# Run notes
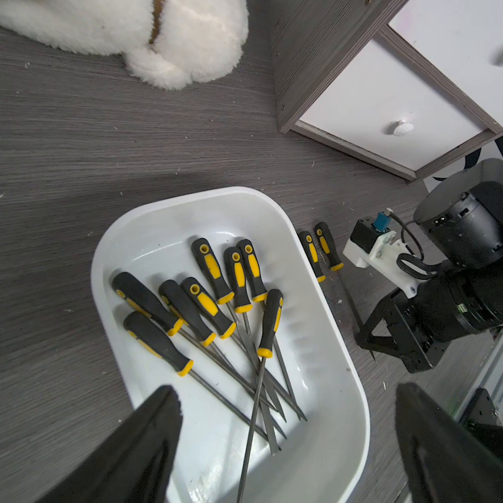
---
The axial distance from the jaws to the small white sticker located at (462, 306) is 12.6 centimetres.
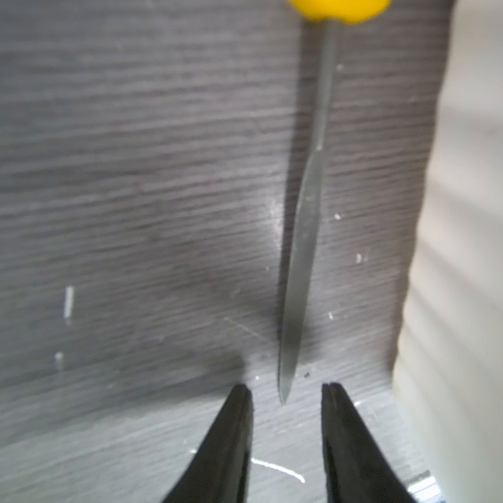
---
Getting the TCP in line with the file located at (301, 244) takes 0.5 centimetres to the right and 5.3 centimetres up.
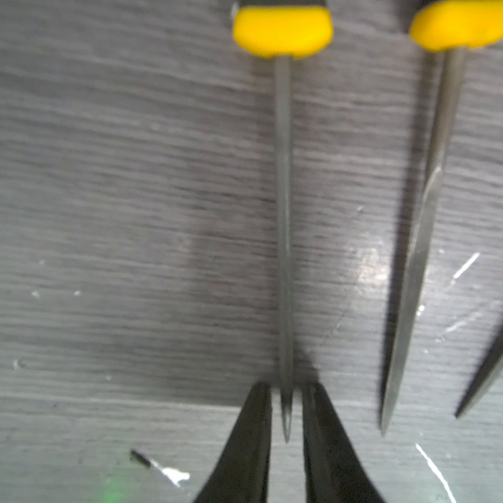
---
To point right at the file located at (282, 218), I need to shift 0.0 centimetres to the left and 6.3 centimetres up.
